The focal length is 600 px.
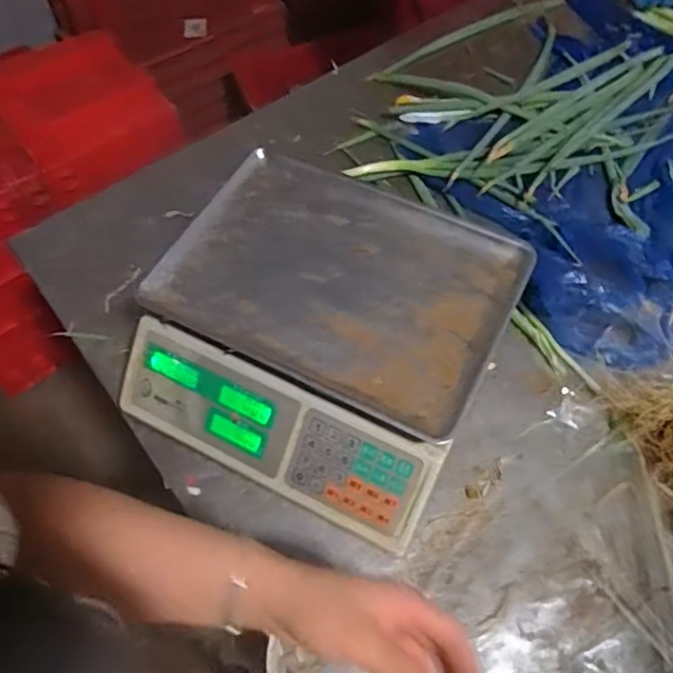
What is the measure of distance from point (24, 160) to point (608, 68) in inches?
42.42

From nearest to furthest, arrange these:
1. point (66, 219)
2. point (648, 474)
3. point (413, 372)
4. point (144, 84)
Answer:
point (413, 372)
point (648, 474)
point (66, 219)
point (144, 84)

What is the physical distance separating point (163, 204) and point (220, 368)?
0.334 metres

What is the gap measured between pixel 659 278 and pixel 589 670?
0.427 meters

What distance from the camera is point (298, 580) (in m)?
0.372

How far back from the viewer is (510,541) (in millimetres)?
584

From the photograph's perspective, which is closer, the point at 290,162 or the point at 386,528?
the point at 386,528

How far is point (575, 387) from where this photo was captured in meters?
0.664

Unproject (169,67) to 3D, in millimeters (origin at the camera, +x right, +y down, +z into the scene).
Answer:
(-513, -828, 1854)

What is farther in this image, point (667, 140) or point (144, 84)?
point (144, 84)

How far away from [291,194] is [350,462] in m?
0.301

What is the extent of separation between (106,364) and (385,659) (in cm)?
50.5

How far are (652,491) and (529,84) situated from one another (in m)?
0.612

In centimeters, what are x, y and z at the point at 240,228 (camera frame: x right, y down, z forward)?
(-10.3, -11.5, 64.4)

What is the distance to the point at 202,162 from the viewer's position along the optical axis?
825mm

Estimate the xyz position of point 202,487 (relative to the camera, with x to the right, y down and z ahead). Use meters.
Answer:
(-0.140, 0.158, 0.632)

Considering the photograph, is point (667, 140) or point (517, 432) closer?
point (517, 432)

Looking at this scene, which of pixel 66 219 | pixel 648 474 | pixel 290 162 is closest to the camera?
pixel 648 474

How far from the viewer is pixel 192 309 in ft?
1.945

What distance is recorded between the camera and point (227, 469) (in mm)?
626

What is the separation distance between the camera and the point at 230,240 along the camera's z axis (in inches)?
25.10

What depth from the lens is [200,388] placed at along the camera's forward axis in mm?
612

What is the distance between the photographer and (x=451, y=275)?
60.5cm
